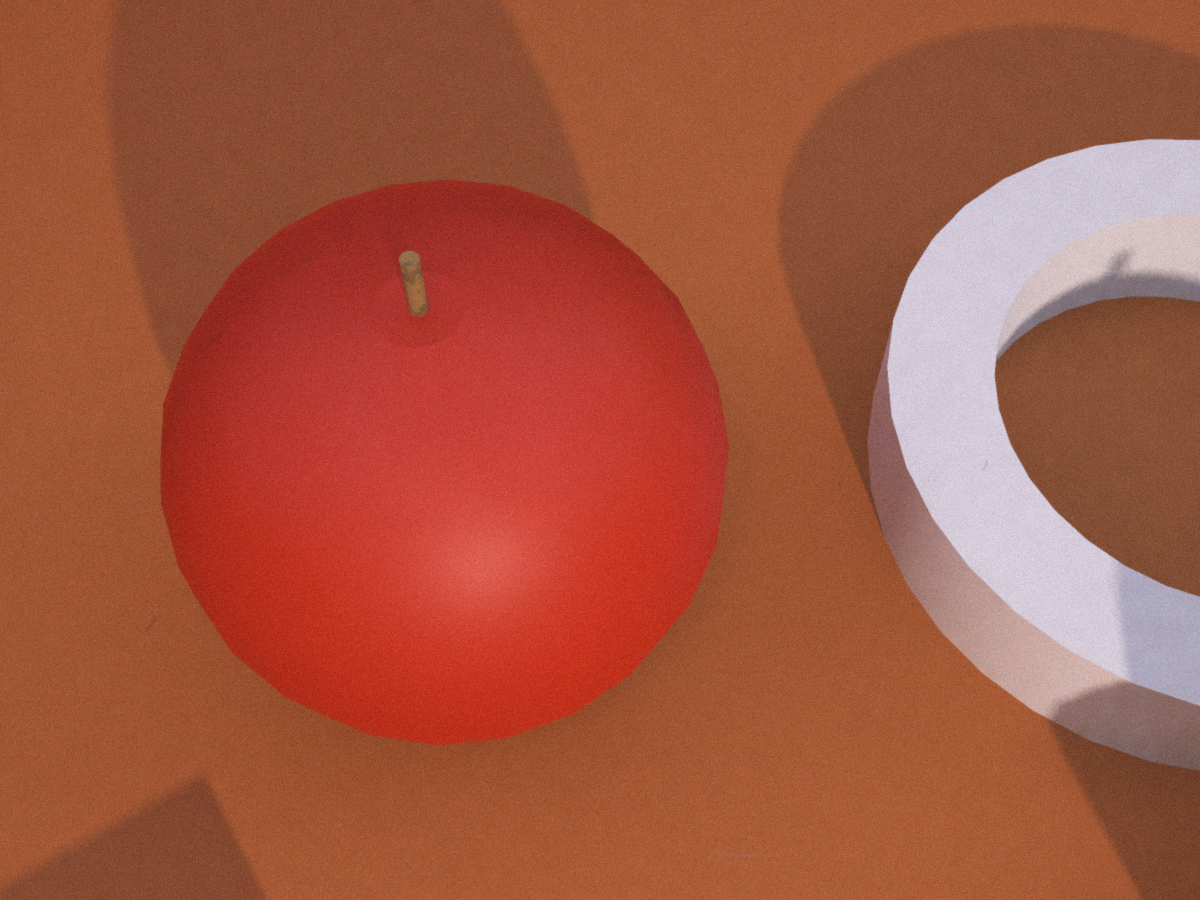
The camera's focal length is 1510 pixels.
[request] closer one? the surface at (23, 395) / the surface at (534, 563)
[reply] The surface at (534, 563)
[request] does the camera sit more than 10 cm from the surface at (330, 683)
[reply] Yes
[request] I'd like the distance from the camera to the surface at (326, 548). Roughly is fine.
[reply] Roughly 19 cm
